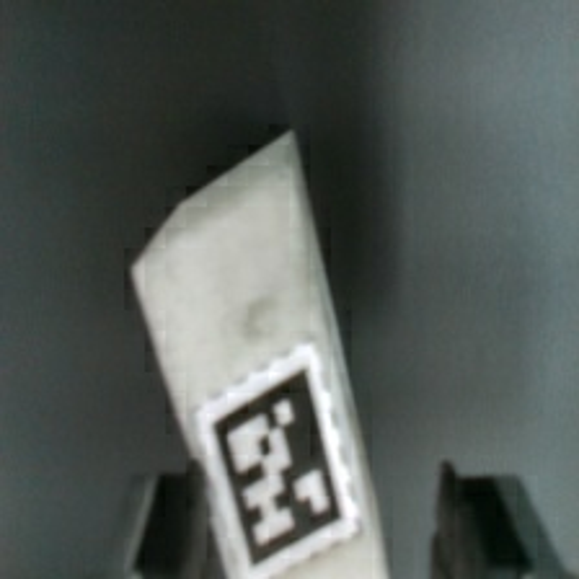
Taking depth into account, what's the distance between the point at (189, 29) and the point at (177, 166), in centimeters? 2.2 cm
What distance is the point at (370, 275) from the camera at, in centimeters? About 12.7 cm from the camera.
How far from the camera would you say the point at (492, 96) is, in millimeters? Somewhere near 117 mm.
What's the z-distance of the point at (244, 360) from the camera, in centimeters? Close to 11.1 cm.
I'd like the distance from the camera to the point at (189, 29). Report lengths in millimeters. 115 mm or so.
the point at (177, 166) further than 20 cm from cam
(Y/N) N
